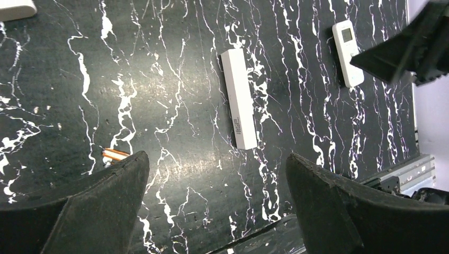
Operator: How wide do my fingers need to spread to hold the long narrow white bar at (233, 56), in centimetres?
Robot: 3.4 cm.
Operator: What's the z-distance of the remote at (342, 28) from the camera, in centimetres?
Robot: 45.2 cm.
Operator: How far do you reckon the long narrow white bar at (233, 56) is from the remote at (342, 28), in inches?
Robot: 10.6 in.
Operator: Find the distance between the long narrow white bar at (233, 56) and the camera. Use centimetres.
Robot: 33.4 cm.
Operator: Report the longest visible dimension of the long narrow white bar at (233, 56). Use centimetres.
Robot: 15.0 cm.
